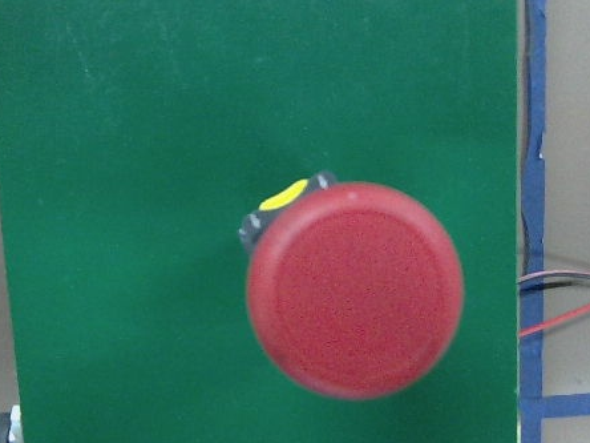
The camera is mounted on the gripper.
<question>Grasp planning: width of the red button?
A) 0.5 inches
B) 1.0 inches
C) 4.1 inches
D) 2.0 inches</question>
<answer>D)</answer>
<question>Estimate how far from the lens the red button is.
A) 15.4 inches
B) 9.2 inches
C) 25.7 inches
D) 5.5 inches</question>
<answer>D)</answer>
